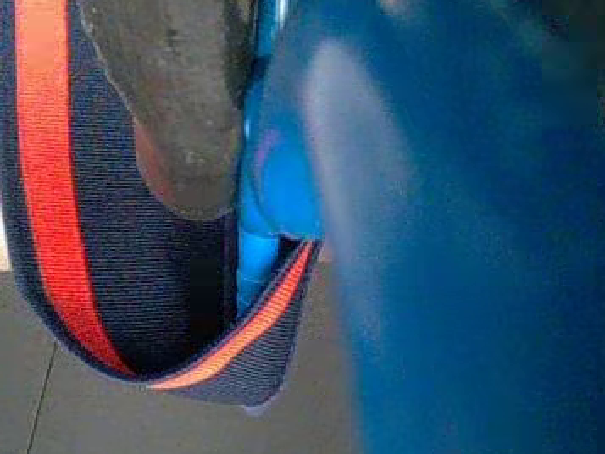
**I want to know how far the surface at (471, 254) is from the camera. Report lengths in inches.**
Looks like 1.5in.

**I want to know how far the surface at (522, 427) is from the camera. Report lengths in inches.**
Looks like 1.3in.

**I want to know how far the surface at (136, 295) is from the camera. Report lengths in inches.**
Looks like 4.1in.

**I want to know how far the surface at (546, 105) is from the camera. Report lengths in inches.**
Looks like 1.6in.

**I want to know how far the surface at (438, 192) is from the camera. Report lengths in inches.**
Looks like 1.6in.

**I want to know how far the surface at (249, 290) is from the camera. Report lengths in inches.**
Looks like 3.5in.

